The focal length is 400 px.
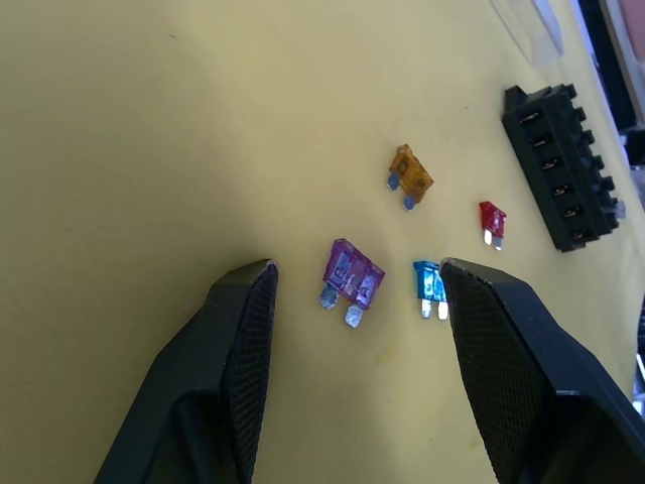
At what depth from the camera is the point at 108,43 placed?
81 millimetres

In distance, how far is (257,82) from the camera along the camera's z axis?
0.104 m

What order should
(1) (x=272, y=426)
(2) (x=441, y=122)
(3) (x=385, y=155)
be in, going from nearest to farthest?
(1) (x=272, y=426) → (3) (x=385, y=155) → (2) (x=441, y=122)

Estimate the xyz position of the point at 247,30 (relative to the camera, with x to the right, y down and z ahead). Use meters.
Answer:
(-0.020, -0.056, 0.106)

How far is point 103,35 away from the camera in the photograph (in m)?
0.080

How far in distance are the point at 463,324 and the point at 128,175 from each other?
0.076 meters

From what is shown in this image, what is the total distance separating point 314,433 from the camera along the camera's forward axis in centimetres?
9.0

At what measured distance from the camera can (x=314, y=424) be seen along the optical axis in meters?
0.091

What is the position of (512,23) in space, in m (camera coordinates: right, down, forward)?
(0.138, -0.158, 0.287)

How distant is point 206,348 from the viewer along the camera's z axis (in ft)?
0.200

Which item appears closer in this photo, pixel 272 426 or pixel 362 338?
pixel 272 426

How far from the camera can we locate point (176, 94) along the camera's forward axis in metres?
0.088

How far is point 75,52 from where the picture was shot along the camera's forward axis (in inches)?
2.98

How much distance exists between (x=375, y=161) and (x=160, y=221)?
7.5 cm

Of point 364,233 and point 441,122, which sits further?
point 441,122

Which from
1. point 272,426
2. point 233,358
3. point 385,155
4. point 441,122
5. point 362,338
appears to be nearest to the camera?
point 233,358

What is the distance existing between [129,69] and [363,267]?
0.239 feet

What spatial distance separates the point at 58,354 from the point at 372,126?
109 millimetres

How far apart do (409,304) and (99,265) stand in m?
0.088

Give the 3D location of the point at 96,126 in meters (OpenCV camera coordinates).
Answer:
(-0.043, -0.022, 0.075)

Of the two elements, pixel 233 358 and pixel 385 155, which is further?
pixel 385 155

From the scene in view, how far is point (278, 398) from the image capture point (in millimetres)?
87
